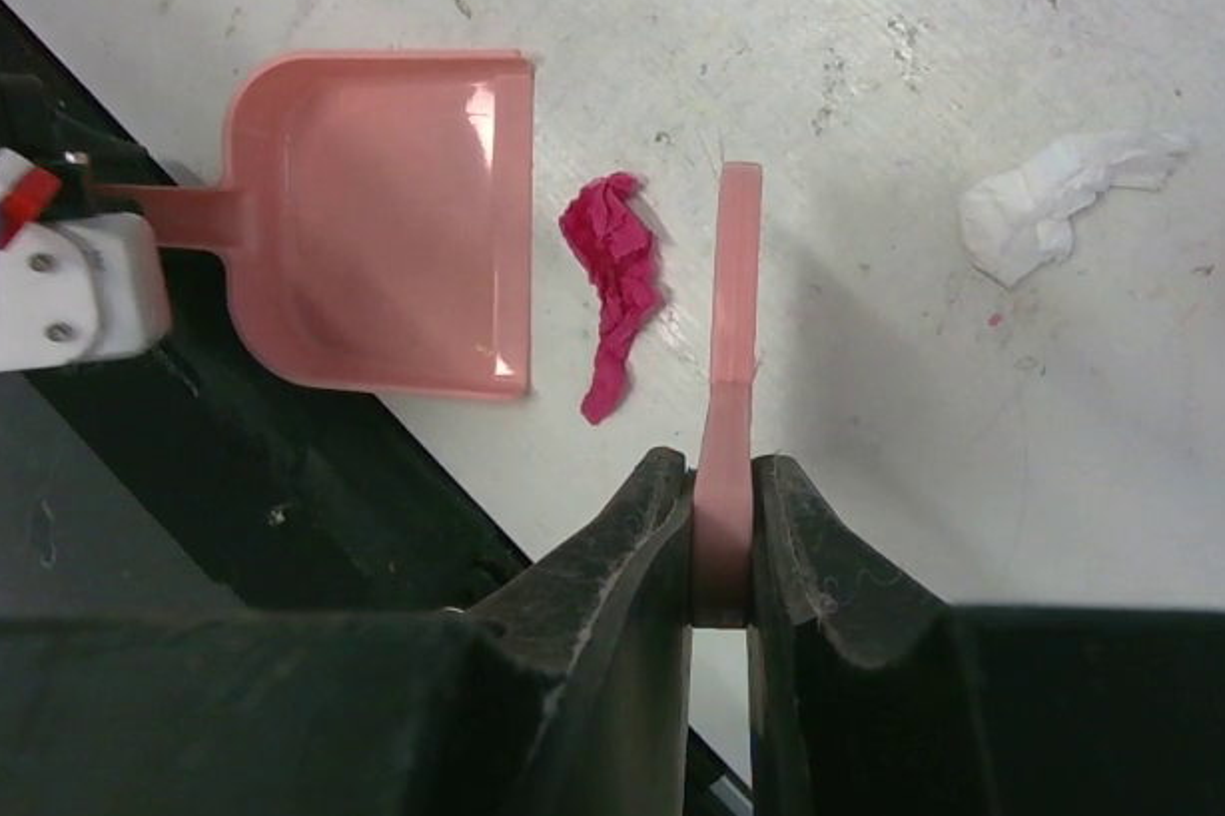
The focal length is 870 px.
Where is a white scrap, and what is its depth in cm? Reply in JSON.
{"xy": [1020, 206], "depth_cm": 30.8}
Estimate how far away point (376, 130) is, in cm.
37.6
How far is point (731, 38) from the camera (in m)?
0.337
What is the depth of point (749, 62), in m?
0.337
